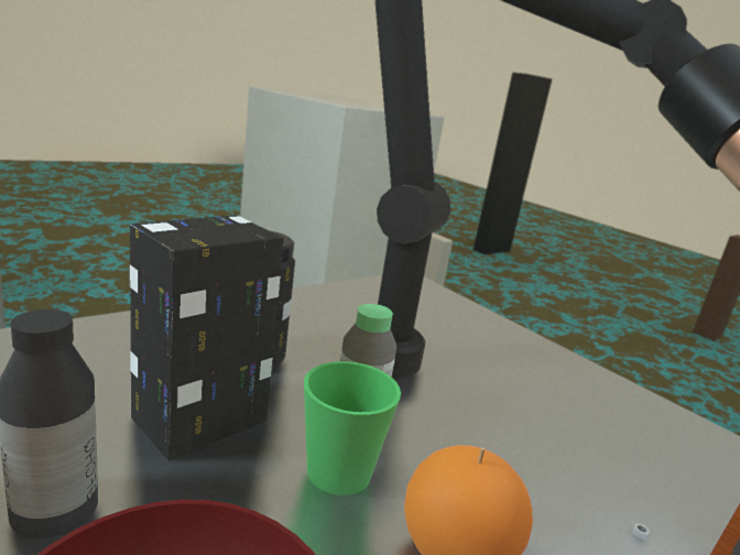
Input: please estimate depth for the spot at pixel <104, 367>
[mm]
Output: 496 mm
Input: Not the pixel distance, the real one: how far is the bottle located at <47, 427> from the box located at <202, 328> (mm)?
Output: 111 mm
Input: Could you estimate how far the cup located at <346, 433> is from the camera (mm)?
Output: 363 mm
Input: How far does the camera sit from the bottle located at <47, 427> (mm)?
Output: 296 mm
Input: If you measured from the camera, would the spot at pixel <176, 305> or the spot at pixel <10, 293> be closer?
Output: the spot at pixel <176, 305>
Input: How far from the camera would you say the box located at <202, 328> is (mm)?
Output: 377 mm
